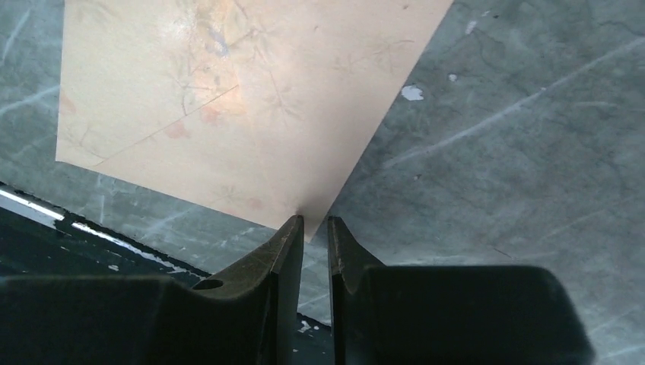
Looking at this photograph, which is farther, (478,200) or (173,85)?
(478,200)

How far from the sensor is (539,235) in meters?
0.16

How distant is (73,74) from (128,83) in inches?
0.74

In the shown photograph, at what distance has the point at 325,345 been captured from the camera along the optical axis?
0.21 meters

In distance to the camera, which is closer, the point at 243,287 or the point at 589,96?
the point at 243,287

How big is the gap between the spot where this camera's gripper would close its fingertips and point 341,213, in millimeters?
13

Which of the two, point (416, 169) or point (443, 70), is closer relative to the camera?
point (443, 70)

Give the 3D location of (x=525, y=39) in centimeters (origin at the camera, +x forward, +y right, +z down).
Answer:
(11.4, 6.9, -4.9)

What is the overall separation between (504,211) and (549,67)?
0.07 meters

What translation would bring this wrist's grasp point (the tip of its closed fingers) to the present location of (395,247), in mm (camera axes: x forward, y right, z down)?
(17, 39, 15)

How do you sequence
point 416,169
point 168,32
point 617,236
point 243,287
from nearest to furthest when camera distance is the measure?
1. point 243,287
2. point 168,32
3. point 416,169
4. point 617,236

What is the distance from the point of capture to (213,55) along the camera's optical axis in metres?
0.11

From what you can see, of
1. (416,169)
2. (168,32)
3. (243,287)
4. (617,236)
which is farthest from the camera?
(617,236)

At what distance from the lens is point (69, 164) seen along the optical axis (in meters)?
0.14

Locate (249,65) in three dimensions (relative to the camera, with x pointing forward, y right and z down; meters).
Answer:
(0.115, -0.028, -0.041)

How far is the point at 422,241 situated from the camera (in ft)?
0.54

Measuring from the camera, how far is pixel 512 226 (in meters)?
0.16

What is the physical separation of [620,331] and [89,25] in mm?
322

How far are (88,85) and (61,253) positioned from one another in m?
0.10

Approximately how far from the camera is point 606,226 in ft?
0.53

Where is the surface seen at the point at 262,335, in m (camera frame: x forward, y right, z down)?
(0.062, -0.012, 0.029)

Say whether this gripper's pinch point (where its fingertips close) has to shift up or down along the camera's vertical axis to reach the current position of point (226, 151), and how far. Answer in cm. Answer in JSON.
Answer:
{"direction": "up", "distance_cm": 3.1}

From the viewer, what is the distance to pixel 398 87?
121mm

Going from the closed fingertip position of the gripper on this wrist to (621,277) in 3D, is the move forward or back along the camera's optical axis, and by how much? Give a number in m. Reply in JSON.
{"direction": "forward", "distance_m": 0.033}

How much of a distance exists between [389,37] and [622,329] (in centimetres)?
24.2

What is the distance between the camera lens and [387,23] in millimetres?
109

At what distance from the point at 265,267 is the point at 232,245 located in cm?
8.4
